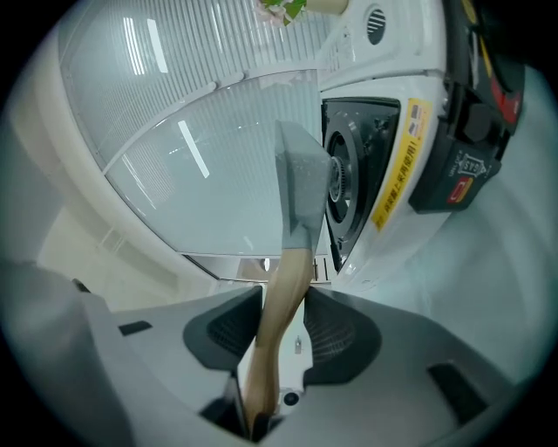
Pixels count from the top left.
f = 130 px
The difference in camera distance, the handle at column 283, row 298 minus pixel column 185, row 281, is -211.6 cm.
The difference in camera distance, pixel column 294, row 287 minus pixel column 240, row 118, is -30.2 cm.
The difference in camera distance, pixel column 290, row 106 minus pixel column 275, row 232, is -53.2 cm.
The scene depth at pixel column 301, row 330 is 140.5 cm.
